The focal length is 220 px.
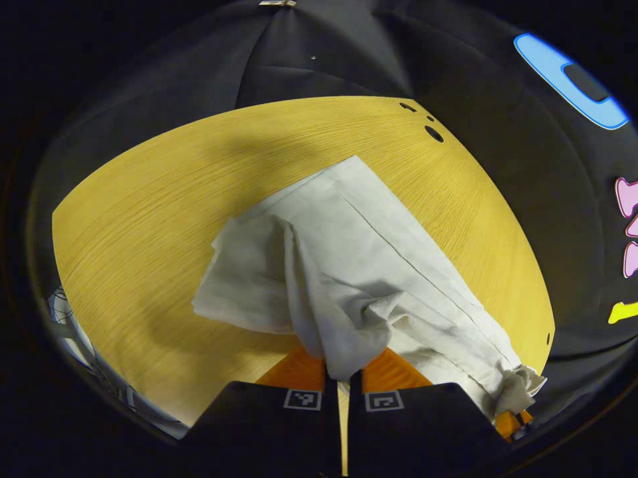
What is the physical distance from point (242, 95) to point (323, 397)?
0.532 m

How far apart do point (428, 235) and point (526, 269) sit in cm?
31.2

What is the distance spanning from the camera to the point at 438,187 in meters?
0.252

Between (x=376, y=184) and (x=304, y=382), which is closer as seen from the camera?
(x=304, y=382)

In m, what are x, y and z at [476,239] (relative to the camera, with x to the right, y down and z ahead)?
(0.220, 0.001, 0.239)

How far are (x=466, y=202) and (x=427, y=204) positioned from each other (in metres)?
0.101

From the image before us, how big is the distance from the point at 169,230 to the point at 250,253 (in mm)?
74

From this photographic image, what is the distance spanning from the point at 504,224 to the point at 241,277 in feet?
1.422

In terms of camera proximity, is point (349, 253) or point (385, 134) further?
point (385, 134)

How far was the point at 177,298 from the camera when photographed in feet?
0.409

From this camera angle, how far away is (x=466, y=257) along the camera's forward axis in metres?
0.219

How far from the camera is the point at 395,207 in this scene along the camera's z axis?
0.211 metres

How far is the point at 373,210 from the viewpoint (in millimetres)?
201

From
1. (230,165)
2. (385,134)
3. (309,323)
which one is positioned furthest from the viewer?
(385,134)

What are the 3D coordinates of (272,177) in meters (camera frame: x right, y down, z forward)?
(-0.044, -0.063, 0.185)

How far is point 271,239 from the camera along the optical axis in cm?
15.9

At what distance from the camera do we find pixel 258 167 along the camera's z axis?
0.608 feet

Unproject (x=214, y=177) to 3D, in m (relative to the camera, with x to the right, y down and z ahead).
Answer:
(-0.096, -0.062, 0.169)

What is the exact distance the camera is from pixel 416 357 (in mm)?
147

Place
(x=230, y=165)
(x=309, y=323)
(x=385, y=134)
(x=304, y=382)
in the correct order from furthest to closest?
1. (x=385, y=134)
2. (x=230, y=165)
3. (x=309, y=323)
4. (x=304, y=382)

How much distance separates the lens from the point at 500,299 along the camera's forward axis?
0.704ft

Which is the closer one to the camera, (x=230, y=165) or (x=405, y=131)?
(x=230, y=165)

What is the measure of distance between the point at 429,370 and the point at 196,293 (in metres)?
0.210
